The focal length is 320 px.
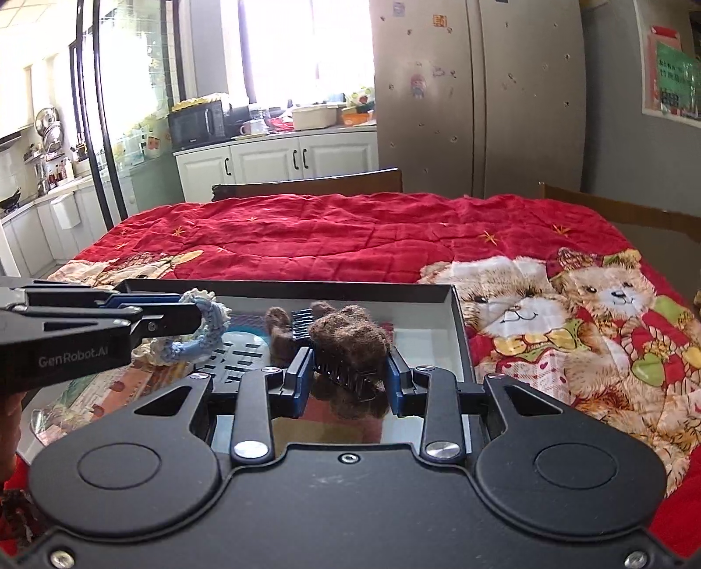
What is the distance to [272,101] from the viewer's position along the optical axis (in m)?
1.956

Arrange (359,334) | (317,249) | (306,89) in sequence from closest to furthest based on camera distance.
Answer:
(359,334)
(317,249)
(306,89)

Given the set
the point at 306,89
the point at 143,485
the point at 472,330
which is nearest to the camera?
the point at 143,485

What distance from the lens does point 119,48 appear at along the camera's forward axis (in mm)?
1319

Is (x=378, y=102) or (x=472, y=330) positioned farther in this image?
(x=378, y=102)

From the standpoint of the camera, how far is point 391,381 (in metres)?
0.107

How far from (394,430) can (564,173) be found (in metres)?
1.393

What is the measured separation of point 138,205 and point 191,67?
1.104m

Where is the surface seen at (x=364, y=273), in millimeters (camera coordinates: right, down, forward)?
(16, -2, 328)

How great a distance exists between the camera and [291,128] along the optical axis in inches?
68.03

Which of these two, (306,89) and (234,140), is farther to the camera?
(306,89)

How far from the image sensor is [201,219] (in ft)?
1.757

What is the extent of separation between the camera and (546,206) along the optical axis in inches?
17.80

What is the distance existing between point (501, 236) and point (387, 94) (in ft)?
3.316

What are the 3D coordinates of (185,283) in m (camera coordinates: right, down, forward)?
(-0.150, 0.007, 0.274)

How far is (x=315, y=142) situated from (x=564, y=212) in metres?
1.457

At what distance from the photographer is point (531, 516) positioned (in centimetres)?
3.4

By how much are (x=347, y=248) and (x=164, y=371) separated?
24.0 cm

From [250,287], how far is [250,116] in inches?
79.77

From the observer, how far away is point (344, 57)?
5.788ft

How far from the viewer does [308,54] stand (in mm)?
1799

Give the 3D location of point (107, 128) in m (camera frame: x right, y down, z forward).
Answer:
(-1.360, -0.828, 1.326)

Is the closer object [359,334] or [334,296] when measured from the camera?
[359,334]
